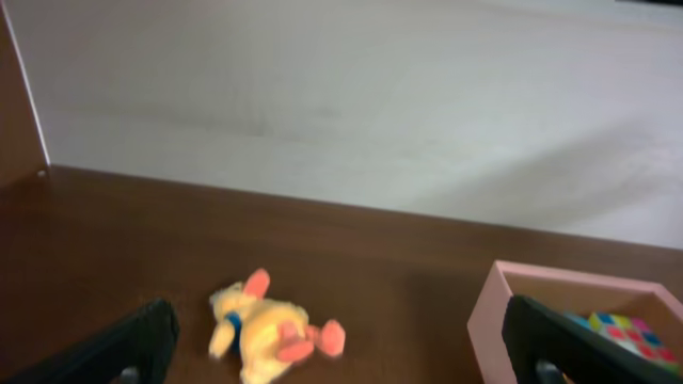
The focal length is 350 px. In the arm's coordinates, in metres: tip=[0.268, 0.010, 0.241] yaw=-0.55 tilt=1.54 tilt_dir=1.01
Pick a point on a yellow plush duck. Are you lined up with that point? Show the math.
Yellow plush duck: pixel (264, 330)
Going straight down, the gripper lands: below the picture
Error right in the picture ≈ -0.047 m
Error up in the picture ≈ 0.158 m
Picture right, in the arm's axes = (cos(yaw), sin(yaw)) = (cos(-0.55), sin(-0.55)) = (0.853, -0.523)
Picture up, in the arm's axes = (-sin(yaw), cos(yaw)) = (0.523, 0.853)
Move = error right × picture right + error up × picture up = -0.047 × (0.853, -0.523) + 0.158 × (0.523, 0.853) = (0.043, 0.159) m
New position = tip + move = (0.268, 0.010) + (0.043, 0.159) = (0.311, 0.169) m
Length of the move = √(0.043² + 0.159²) = 0.165 m
Lined up (within 0.02 m)? 0.165 ≥ 0.02, so no
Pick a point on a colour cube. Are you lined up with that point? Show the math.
Colour cube: pixel (624, 330)
Going straight down, the gripper lands: below the picture
Error right in the picture ≈ 0.336 m
Error up in the picture ≈ 0.192 m
Picture right, in the arm's axes = (cos(yaw), sin(yaw)) = (cos(-0.55), sin(-0.55)) = (0.853, -0.523)
Picture up, in the arm's axes = (-sin(yaw), cos(yaw)) = (0.523, 0.853)
Move = error right × picture right + error up × picture up = 0.336 × (0.853, -0.523) + 0.192 × (0.523, 0.853) = (0.387, -0.012) m
New position = tip + move = (0.268, 0.010) + (0.387, -0.012) = (0.655, -0.002) m
Length of the move = √(0.387² + (-0.012)²) = 0.387 m
Lined up (within 0.02 m)? 0.387 ≥ 0.02, so no
